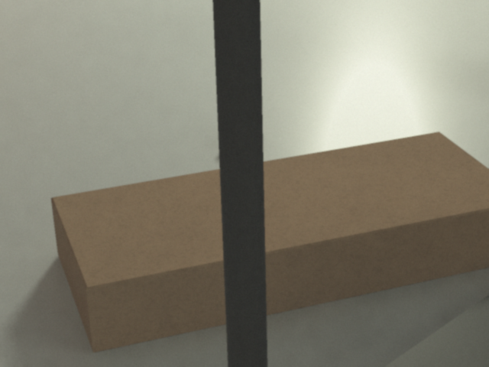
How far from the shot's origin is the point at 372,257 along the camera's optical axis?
449mm

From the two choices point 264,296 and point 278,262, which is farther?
point 278,262

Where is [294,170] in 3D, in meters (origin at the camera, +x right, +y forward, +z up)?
(0.025, 0.501, 0.006)

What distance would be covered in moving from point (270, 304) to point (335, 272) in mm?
32

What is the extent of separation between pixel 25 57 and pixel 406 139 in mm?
351

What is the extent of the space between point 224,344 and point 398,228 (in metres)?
0.092

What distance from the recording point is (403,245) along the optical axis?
45.2 cm

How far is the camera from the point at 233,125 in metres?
0.283

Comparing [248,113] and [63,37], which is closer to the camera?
[248,113]

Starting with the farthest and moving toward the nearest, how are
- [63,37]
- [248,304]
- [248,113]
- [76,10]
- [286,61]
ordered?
[76,10] → [63,37] → [286,61] → [248,304] → [248,113]

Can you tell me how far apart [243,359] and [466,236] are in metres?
0.179

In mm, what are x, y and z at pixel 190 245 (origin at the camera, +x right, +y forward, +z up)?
(-23, 436, -27)

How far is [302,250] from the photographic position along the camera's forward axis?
43.5 cm

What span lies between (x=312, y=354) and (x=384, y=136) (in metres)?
0.229

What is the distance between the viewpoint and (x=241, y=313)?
31.0 centimetres

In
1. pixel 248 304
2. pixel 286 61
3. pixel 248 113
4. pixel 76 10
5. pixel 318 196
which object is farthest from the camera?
pixel 76 10

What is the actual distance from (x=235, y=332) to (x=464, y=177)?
21.2cm

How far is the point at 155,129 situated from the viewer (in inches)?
24.99

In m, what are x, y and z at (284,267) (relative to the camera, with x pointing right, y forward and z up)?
(0.017, 0.436, -0.036)

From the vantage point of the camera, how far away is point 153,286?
0.418 metres

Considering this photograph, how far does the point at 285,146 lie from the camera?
606mm

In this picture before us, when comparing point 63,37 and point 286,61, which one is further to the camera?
point 63,37

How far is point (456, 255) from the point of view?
0.464 meters
